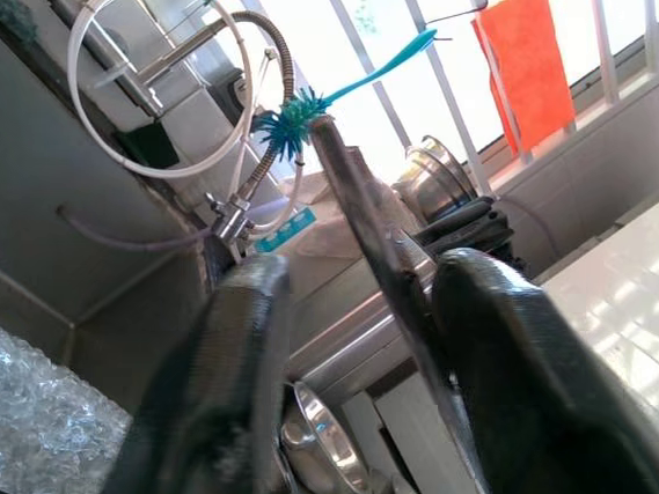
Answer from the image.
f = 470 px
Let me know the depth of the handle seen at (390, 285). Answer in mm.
Approximately 91 mm.
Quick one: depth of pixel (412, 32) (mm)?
That's 694 mm.
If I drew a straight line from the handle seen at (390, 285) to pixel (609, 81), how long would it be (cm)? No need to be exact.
Estimated: 98 cm.
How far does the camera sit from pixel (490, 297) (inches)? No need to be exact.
The camera is 3 in from pixel (490, 297).
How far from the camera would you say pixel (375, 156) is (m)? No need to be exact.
Around 0.78 m.
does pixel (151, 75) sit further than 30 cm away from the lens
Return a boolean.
true
